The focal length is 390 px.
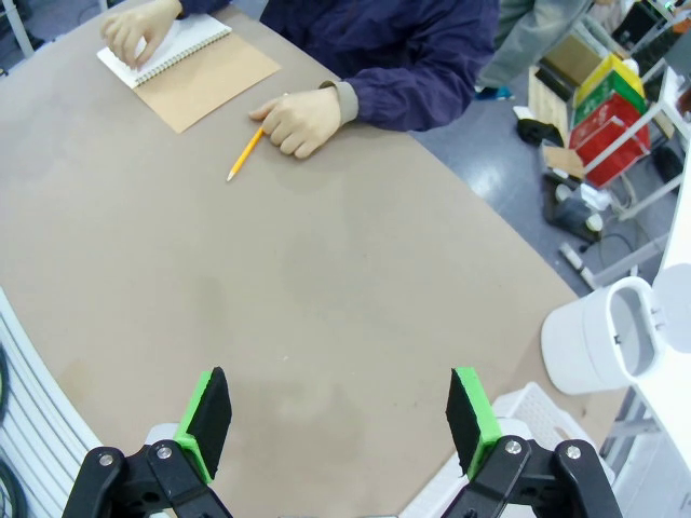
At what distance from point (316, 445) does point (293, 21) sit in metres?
0.707

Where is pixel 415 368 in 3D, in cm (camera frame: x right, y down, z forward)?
(8.2, 12.0, 45.4)

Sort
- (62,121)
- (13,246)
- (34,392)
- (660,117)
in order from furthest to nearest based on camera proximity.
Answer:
(660,117) → (62,121) → (13,246) → (34,392)

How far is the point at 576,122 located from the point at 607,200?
2.613 feet

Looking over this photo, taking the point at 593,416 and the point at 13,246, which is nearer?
the point at 13,246

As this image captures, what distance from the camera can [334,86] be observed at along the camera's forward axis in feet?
1.662

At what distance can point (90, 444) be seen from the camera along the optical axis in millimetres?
346

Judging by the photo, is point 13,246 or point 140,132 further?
point 140,132

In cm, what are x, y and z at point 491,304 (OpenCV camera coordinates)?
(19.6, 5.0, 50.4)

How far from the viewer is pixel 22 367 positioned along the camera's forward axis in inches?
13.84

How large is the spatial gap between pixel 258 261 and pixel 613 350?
1.413ft

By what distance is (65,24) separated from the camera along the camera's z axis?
5.416 ft

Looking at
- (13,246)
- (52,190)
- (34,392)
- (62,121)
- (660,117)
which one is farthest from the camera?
(660,117)

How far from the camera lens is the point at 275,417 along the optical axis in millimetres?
405

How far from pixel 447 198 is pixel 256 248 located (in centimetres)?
27.9

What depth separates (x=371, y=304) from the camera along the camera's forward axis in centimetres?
47.1

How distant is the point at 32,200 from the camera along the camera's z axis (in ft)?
1.379

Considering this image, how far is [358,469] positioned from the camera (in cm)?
40.2

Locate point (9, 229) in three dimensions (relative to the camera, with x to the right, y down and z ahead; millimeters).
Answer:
(-470, -54, 399)

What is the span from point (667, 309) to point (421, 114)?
1.477 ft

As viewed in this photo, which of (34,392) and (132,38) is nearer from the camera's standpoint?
(34,392)

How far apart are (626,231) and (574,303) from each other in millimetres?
1949

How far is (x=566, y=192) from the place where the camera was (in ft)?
5.724
